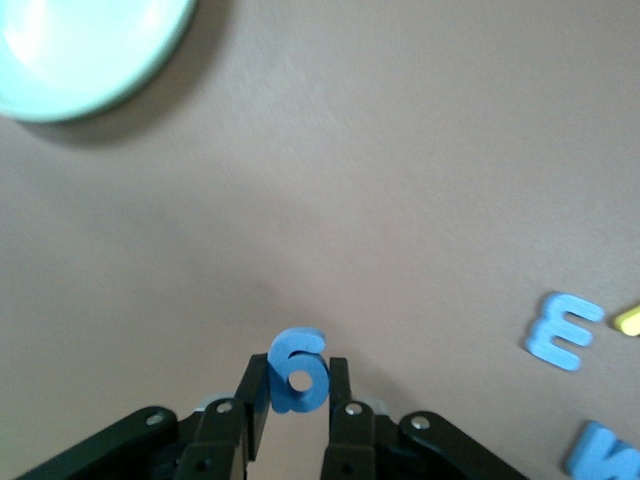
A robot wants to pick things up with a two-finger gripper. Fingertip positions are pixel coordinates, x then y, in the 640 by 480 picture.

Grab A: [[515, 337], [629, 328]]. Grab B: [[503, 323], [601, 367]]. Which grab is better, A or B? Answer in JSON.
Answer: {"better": "B", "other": "blocked"}

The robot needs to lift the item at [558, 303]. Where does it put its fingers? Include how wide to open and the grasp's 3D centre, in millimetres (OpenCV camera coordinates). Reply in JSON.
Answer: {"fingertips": [[516, 309], [604, 348]], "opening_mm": 46, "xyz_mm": [124, 44, 201]}

